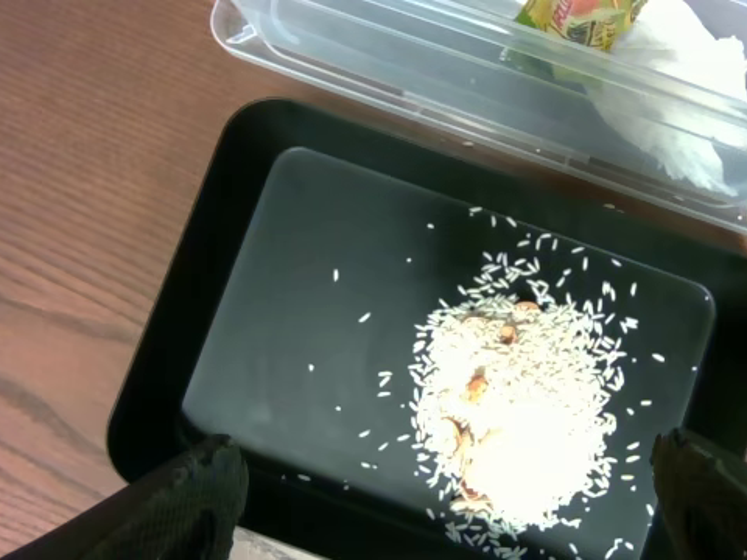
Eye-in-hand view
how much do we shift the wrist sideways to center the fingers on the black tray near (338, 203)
left by 5.6 centimeters
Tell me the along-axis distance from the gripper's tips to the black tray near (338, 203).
18.7 centimeters
